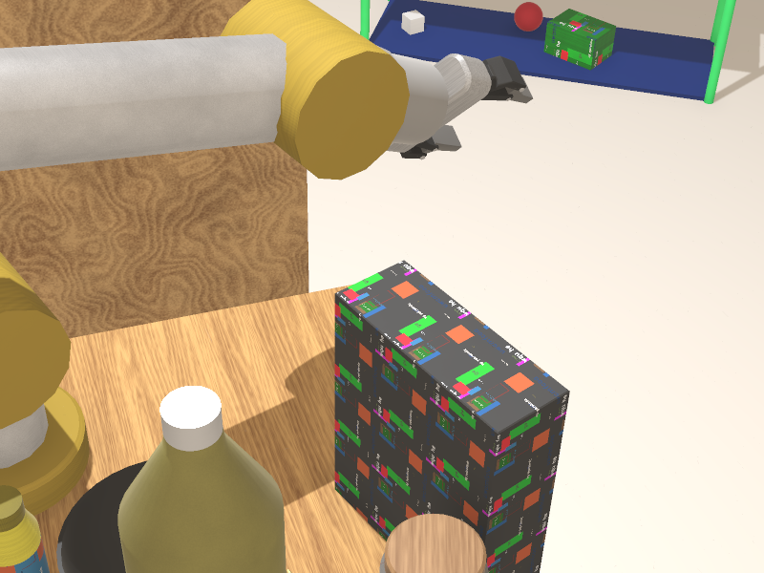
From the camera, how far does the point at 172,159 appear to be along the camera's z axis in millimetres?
1390

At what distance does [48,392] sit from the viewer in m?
0.914

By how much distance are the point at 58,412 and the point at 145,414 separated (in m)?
0.077

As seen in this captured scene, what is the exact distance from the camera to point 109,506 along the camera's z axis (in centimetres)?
92.3

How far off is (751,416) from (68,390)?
126.1cm

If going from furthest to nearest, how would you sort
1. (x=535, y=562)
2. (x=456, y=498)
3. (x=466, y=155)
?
(x=466, y=155)
(x=535, y=562)
(x=456, y=498)

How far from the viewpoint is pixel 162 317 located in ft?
5.008

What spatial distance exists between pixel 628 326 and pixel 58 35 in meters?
1.207

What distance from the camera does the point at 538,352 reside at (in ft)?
6.865

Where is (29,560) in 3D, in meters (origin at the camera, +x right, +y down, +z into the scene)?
(-0.241, 0.187, 0.857)

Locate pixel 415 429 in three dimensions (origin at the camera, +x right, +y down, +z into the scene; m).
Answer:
(0.023, 0.096, 0.843)

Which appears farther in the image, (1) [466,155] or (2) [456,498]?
(1) [466,155]

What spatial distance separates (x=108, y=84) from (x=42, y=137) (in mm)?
55

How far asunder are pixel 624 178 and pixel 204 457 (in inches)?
77.78

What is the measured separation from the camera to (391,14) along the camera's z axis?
117.14 inches

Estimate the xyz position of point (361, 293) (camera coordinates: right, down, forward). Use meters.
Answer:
(-0.014, 0.005, 0.859)

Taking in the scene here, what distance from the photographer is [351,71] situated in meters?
0.882

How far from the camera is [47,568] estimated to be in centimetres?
88.7

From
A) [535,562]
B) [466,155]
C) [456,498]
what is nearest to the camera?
[456,498]

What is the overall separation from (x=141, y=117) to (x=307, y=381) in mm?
331

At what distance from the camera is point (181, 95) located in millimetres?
842

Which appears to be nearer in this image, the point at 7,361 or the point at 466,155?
the point at 7,361

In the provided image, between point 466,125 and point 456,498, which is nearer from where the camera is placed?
point 456,498
